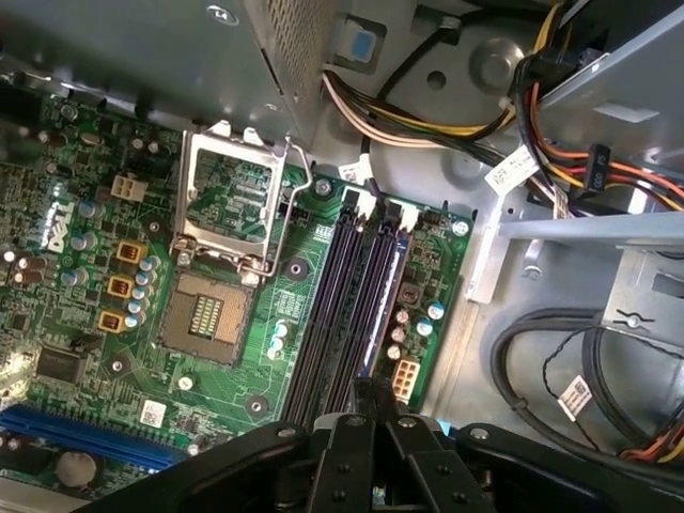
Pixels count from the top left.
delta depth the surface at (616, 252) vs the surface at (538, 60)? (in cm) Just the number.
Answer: 7.4
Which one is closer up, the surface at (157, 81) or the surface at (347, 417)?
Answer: surface at (347, 417)
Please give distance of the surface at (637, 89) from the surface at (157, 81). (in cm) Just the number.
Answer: 16.8
